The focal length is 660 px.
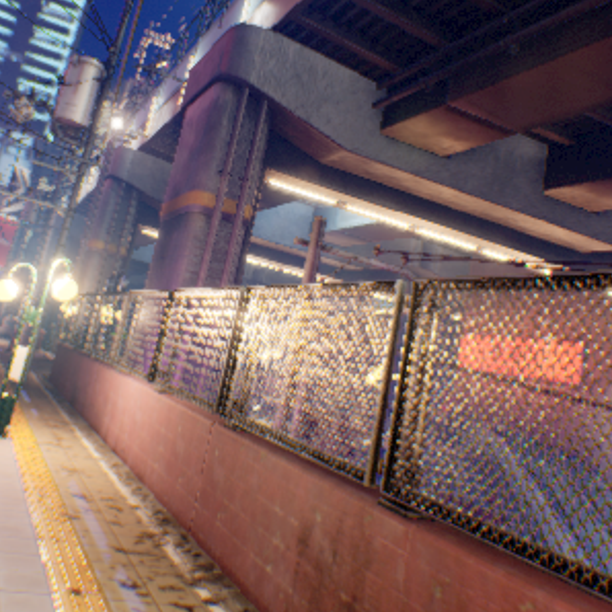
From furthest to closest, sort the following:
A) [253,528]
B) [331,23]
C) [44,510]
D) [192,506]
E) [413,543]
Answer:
1. [331,23]
2. [192,506]
3. [44,510]
4. [253,528]
5. [413,543]

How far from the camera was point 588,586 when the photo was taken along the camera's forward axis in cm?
265

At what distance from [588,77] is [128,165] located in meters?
19.9

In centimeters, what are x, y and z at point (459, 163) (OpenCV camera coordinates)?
(400, -392, 1753)

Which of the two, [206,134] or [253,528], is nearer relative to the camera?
[253,528]

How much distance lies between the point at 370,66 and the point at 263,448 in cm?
1354

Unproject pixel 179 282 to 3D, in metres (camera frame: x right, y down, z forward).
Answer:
(-2.91, -0.63, 14.75)

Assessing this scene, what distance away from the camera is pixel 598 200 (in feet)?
61.6

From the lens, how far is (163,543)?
19.2 ft

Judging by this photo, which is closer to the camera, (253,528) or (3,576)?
(3,576)

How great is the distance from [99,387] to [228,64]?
8.11 metres

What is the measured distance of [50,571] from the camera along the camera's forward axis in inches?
180

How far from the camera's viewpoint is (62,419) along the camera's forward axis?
11.1 m

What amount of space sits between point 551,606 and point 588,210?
19.0 meters

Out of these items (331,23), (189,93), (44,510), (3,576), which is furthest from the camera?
(189,93)

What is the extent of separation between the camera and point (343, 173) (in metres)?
17.6

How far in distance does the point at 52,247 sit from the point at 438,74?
39.3 meters

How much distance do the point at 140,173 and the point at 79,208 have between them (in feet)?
66.1

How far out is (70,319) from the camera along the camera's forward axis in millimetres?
27476

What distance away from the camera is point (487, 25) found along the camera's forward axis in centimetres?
1277

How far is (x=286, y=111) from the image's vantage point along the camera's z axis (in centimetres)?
1530

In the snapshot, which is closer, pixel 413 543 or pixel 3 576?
pixel 413 543

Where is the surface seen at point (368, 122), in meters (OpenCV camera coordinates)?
(1.53, -4.71, 16.22)
